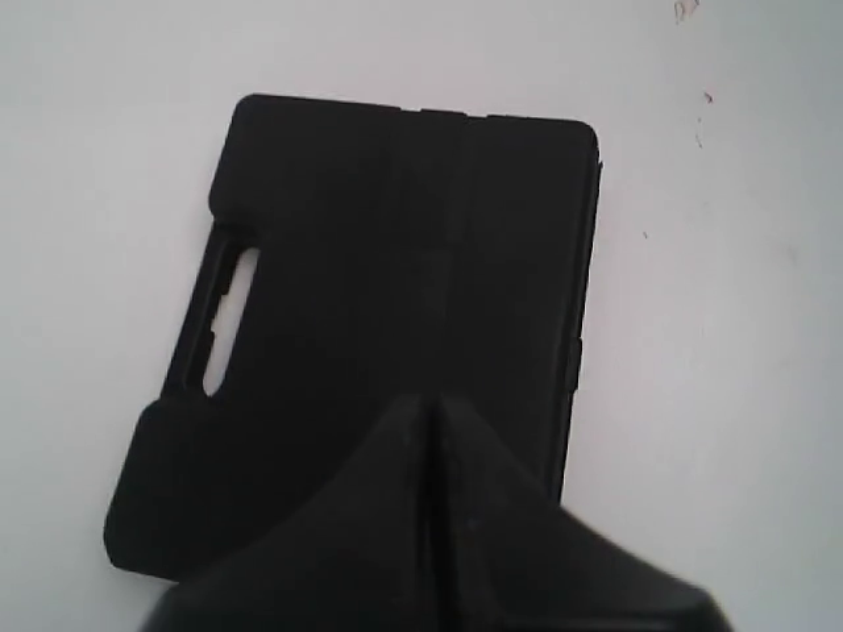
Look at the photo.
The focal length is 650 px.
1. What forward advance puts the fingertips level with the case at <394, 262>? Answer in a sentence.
I'd say 22.6 centimetres.
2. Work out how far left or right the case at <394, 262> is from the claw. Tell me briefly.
Maybe 1.3 centimetres to the left.
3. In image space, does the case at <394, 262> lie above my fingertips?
Yes.
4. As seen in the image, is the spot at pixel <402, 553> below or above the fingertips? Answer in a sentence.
The spot at pixel <402, 553> appears below the fingertips in the image.
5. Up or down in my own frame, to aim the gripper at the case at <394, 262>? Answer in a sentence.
Shift down.
